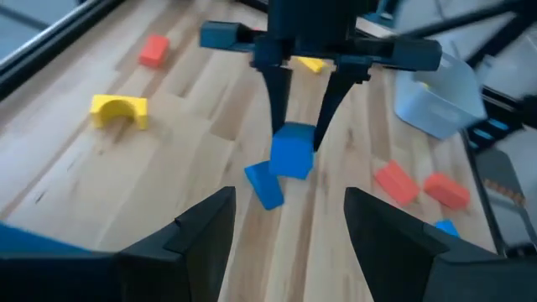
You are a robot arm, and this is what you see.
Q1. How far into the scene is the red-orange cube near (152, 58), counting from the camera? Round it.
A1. 42cm

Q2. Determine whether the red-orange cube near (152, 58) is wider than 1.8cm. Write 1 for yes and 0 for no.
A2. 1

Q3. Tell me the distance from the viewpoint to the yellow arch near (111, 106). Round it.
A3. 34cm

